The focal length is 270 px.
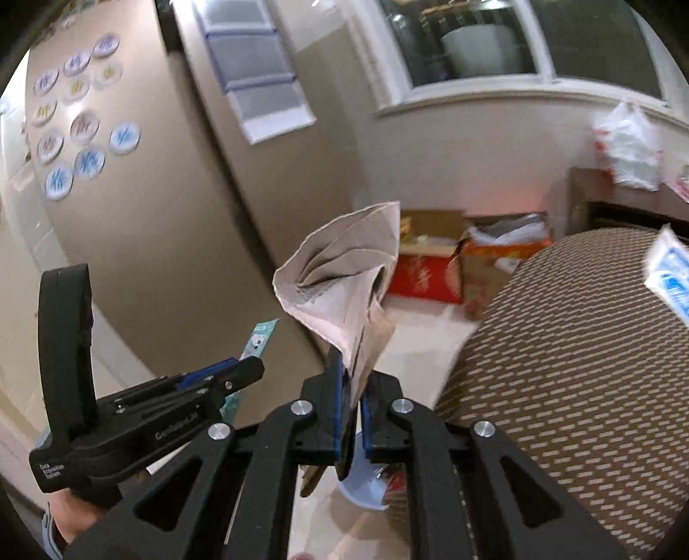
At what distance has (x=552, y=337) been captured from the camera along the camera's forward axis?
0.179 meters

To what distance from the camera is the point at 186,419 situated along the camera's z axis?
0.100 meters

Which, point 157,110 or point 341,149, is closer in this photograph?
point 157,110

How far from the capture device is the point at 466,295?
102.4 centimetres

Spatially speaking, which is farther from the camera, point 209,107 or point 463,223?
point 463,223

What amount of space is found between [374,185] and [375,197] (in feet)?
0.231

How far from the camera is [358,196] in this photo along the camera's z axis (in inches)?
55.10

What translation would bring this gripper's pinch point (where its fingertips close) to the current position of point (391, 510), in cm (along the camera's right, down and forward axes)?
(4.8, 20.1, 7.6)

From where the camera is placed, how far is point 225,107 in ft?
1.702

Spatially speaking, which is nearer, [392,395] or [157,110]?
[392,395]

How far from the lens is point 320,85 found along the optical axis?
1.058 meters

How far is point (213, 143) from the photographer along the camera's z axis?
1.799ft

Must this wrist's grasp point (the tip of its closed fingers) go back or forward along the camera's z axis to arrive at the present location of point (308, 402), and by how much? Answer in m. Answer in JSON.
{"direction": "back", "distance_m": 0.052}

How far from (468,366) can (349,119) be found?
130.0 centimetres

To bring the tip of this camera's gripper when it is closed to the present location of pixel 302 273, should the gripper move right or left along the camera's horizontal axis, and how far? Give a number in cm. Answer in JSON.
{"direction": "left", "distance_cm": 2.0}

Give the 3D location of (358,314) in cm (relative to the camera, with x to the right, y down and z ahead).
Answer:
(0.5, 1.0, 9.9)

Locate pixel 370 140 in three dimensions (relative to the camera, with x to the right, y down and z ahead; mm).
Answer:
(124, -720, 1149)

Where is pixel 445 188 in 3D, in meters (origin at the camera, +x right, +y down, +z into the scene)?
(0.459, -0.461, 1.101)

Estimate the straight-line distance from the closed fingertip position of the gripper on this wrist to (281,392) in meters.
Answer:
0.775

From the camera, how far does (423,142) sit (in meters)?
1.016

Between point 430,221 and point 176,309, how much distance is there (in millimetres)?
1139

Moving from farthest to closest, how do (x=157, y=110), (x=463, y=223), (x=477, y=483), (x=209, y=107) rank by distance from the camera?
1. (x=463, y=223)
2. (x=209, y=107)
3. (x=157, y=110)
4. (x=477, y=483)

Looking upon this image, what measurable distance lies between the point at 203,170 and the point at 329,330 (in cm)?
61.0

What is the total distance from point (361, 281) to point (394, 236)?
25 millimetres

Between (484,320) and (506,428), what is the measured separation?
11.5 cm

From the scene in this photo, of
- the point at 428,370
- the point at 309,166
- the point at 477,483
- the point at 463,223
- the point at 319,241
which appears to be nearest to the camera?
the point at 477,483

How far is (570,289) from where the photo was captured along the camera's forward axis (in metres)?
0.209
